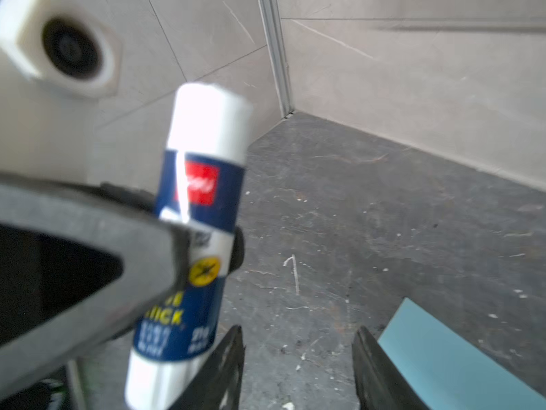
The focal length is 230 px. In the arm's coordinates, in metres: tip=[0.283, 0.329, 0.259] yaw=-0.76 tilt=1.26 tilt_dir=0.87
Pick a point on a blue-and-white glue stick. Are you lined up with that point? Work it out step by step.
Blue-and-white glue stick: at (200, 190)
Spot straight below the gripper: (334, 408)
Error right in the picture ≈ -0.019 m
Error up in the picture ≈ 0.023 m
Picture right, in the arm's axes = (cos(yaw), sin(yaw)) = (cos(-0.76), sin(-0.76)) = (0.725, -0.689)
Picture up, in the arm's axes = (-sin(yaw), cos(yaw)) = (0.689, 0.725)
Move = error right × picture right + error up × picture up = -0.019 × (0.725, -0.689) + 0.023 × (0.689, 0.725) = (0.002, 0.030) m
Target = tip + move = (0.283, 0.329) + (0.002, 0.030) = (0.285, 0.359) m
Distance to move = √(0.002² + 0.030²) = 0.030 m
Lined up (within 0.02 m)? 0.030 ≥ 0.02, so no
